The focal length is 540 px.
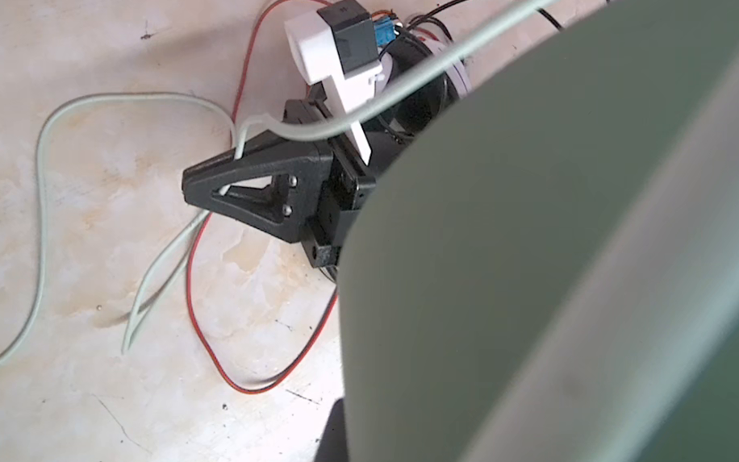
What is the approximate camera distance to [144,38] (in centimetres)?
44.1

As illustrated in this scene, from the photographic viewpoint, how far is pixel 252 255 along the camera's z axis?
48.4cm

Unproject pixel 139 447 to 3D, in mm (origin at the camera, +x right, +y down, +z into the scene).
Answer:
(-175, 147, 450)

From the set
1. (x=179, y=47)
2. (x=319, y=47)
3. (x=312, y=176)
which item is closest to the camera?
(x=319, y=47)

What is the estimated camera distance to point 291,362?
50.0 centimetres

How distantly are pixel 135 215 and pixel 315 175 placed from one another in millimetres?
187

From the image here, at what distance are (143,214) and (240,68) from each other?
14.3 cm

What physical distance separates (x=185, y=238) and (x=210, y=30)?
0.17 m

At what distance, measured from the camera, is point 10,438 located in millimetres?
414

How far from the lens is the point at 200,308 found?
0.47 meters

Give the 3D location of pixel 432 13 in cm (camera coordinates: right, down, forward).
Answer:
(6.9, -22.4, 56.1)

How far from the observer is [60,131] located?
418mm

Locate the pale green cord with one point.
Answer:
[43,197]

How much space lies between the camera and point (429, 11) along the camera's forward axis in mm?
561

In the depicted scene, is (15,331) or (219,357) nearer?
(15,331)

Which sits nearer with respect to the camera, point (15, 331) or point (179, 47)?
point (15, 331)

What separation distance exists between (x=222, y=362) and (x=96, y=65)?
0.25 metres

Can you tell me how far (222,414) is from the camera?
47.6 cm
